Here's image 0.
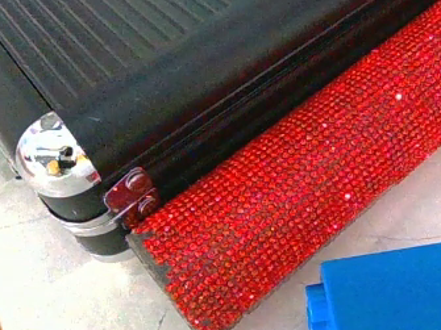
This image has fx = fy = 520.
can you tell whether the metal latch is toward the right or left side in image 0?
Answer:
Left.
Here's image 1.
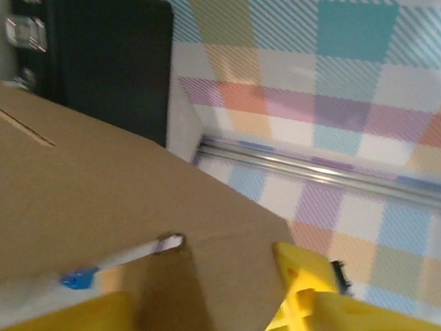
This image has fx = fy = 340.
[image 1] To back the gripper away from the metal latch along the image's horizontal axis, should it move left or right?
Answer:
Right.
